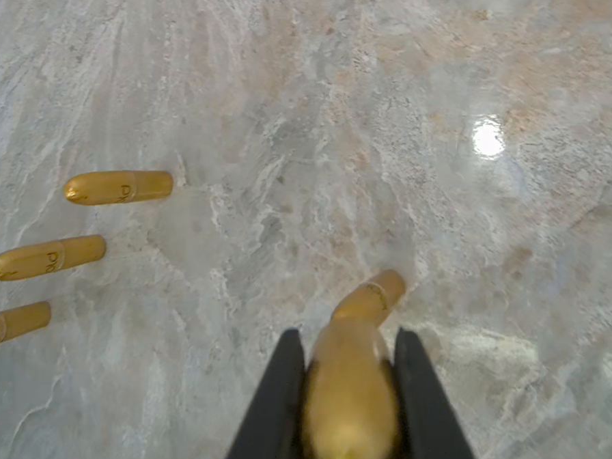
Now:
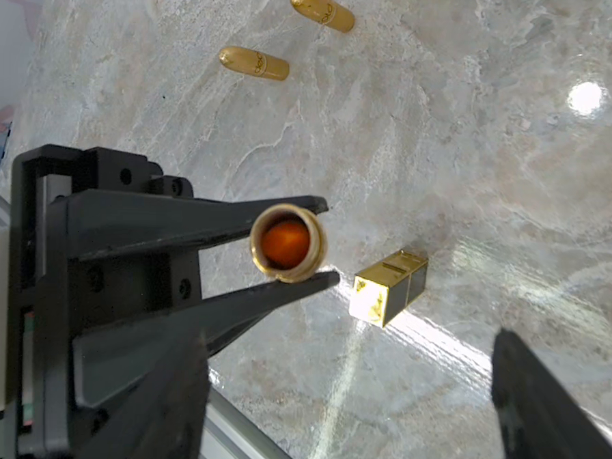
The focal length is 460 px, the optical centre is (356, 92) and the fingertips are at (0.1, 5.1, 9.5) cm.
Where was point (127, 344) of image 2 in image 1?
out of view
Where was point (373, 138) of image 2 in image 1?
[141, 380]
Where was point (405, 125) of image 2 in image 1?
[168, 359]
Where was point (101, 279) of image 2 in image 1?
out of view
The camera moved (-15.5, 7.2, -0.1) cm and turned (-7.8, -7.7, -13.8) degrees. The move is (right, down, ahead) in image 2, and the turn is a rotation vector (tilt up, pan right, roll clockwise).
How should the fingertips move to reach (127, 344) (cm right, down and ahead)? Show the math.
Same point in image 1: out of view, so can't triangulate
Depth by eye: about 14.5 cm
Right of the camera: about -7.2 cm
Down from the camera: about 7.4 cm
From the fingertips = (right, down, depth) - fingertips = (-7.2, 7.4, 14.5) - (0.1, 5.1, 9.5) = (-7.3, 2.3, 5.0) cm
Would closing now pinch that exact spot? no
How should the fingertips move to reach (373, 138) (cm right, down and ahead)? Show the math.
Same point in image 1: (141, 380)
Lens distortion: small
Corrected for the turn = (141, 380) rotated by (7.8, 7.7, 13.8) degrees = (175, 242)
Disparity in x = 175 - 373 = -198 px
Pixels from centre = 175 - 356 = -181 px
Depth = (focal length * move right - pixels from centre * move ahead) / disparity = (460 * (-15.5) - (-181) * (-0.1)) / (-198) = (-7130 - 18.1) / (-198) = -7148.1 / (-198) = 36.1 cm
Right of the camera: about 1.4 cm
Down from the camera: about 3.4 cm
From the fingertips = (right, down, depth) - fingertips = (1.4, 3.4, 36.1) - (0.1, 5.1, 9.5) = (1.3, -1.7, 26.6) cm
Would closing now pinch that exact spot? no
